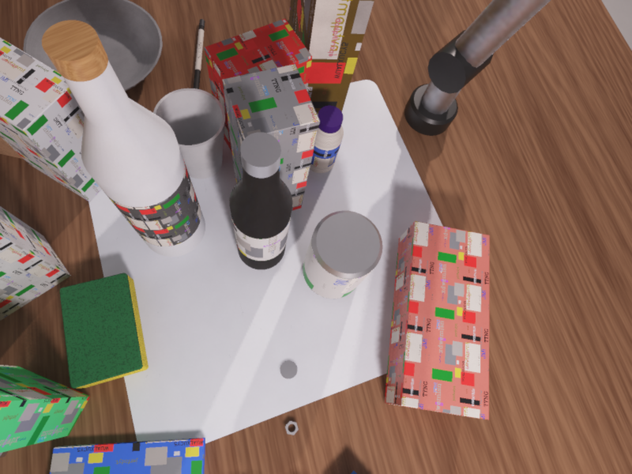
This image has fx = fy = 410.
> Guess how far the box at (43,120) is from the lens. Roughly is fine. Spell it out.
thirty-nine centimetres
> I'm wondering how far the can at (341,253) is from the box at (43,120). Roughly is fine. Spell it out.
thirty-one centimetres
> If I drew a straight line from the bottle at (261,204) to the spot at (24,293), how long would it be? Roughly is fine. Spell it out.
thirty centimetres
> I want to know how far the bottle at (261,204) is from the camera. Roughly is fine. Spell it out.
thirty-six centimetres
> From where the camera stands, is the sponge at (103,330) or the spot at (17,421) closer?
the spot at (17,421)
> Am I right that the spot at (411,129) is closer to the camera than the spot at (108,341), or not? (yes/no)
no
